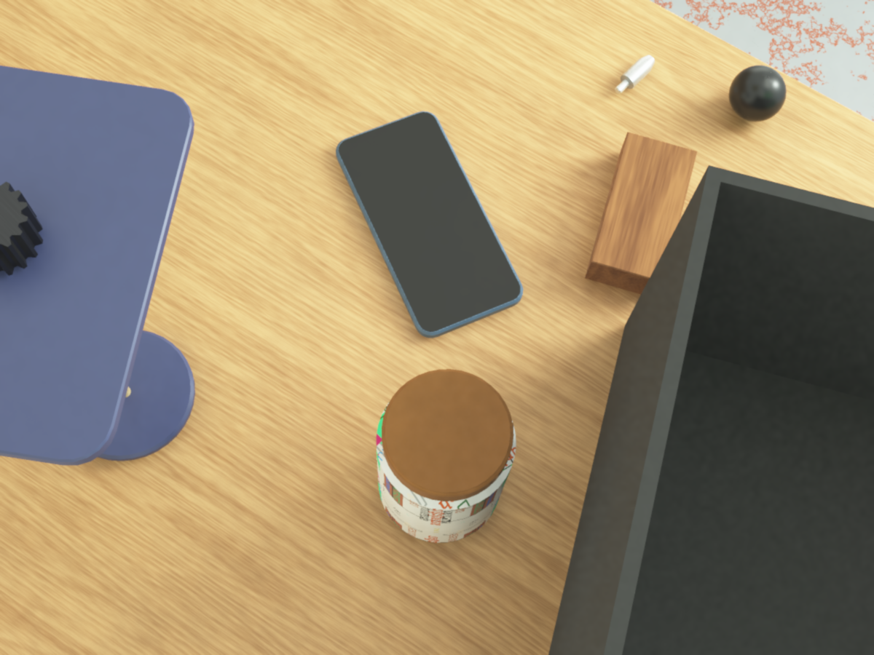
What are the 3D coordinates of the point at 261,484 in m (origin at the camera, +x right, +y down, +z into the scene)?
(-0.111, 0.099, 0.720)

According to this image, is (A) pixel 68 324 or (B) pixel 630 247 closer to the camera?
(A) pixel 68 324

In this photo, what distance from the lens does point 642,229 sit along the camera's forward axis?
76.2 cm

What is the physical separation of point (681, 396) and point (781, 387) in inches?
2.67

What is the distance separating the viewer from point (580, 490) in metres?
0.726

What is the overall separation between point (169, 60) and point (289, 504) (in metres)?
0.342

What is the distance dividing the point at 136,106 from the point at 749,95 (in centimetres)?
44.1

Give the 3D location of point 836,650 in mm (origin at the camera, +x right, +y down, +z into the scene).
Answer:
(243, 196, 692)

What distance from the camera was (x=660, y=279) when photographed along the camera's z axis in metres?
0.636

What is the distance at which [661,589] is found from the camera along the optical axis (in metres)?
0.702

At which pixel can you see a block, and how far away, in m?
(640, 212), 0.767 m

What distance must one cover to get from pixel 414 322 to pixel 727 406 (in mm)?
214

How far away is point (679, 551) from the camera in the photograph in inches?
27.99

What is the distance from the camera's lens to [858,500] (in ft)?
2.384

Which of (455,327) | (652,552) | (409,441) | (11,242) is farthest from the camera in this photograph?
(455,327)

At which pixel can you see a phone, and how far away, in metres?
[428,224], 0.780 metres

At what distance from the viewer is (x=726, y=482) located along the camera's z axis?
0.728 metres

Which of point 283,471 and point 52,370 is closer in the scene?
point 52,370

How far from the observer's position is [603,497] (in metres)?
0.626
